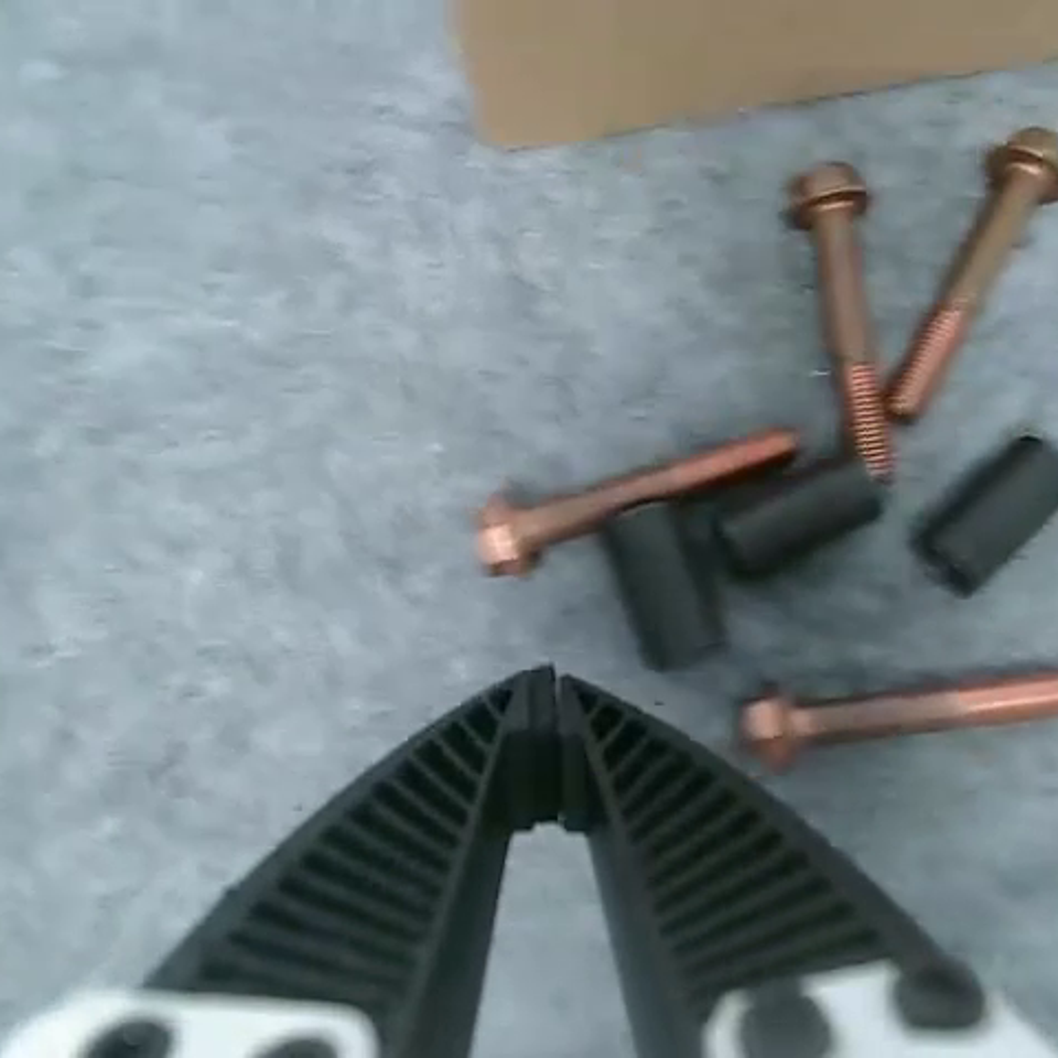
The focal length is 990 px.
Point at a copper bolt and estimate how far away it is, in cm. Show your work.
Location: (1028, 170)
Opposite edges: (889, 385), (1055, 133)
Apparent size = √((1055 − 889)² + (385 − 133)²) = 302 px
True size ≈ 7.0 cm
Distance from the camera = focal length × true size / apparent size = 990 × 7.0 / 302 = 22.9 cm
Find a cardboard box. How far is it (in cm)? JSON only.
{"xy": [558, 67], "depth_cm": 22.0}
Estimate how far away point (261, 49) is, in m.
0.257
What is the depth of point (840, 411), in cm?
23.3
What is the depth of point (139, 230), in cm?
24.6
